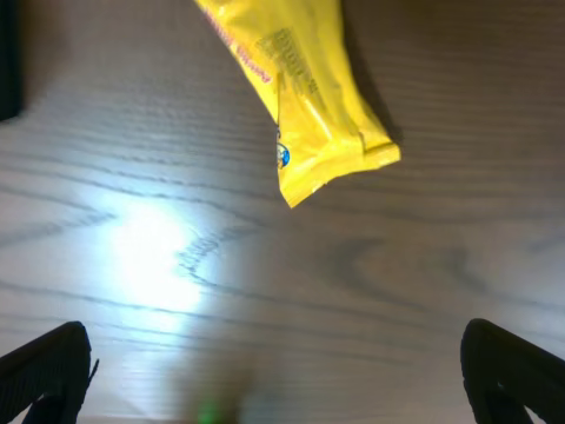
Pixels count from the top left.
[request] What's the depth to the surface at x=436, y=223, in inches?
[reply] 9.3 in
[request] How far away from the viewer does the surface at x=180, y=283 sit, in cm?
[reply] 23.9 cm
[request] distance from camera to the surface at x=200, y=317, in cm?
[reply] 24.9 cm
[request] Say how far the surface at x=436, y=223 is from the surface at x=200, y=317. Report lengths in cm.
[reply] 16.1 cm
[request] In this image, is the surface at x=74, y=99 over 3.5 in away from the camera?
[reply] yes
